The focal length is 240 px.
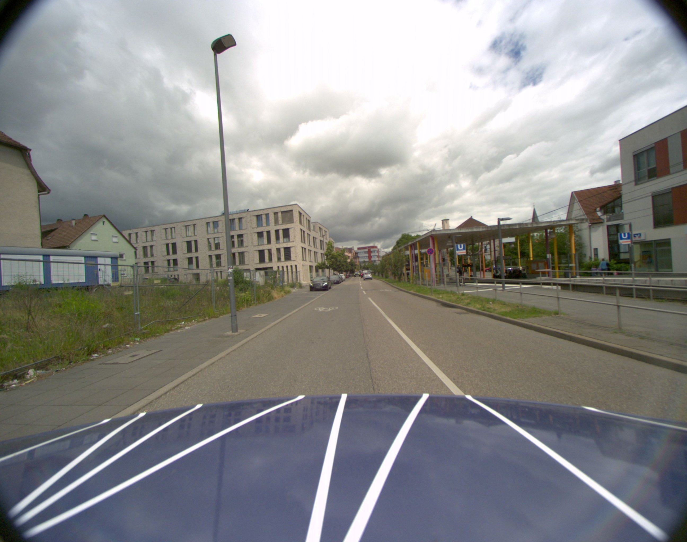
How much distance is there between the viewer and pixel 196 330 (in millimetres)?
7941

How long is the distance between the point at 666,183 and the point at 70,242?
61943 mm

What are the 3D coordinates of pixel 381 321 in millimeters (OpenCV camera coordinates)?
(1287, 1720, 8620)

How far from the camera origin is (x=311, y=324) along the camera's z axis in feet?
26.9

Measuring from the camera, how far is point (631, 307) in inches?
300

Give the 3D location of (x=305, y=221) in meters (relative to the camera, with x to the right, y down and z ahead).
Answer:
(-7.92, -10.35, 48.09)

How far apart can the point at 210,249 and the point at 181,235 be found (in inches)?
289

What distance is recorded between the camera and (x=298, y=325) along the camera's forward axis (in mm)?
8252

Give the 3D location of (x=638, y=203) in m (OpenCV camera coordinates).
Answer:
(25.53, -6.06, 20.96)

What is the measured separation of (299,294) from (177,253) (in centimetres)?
4365

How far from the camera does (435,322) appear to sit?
806cm

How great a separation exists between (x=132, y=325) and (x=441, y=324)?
29.1ft

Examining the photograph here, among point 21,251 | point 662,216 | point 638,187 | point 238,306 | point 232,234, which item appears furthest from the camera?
point 232,234

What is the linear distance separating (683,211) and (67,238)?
6438cm

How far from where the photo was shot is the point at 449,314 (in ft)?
31.0

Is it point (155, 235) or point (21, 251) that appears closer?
point (21, 251)

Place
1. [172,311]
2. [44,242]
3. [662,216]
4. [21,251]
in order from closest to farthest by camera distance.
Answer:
[172,311], [21,251], [44,242], [662,216]

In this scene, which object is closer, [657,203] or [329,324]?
[329,324]

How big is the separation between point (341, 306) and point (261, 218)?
38.3 m

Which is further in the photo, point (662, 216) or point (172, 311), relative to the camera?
point (662, 216)

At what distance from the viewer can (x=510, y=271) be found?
103 feet

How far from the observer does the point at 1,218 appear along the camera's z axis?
14735 mm

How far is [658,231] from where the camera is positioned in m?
19.7
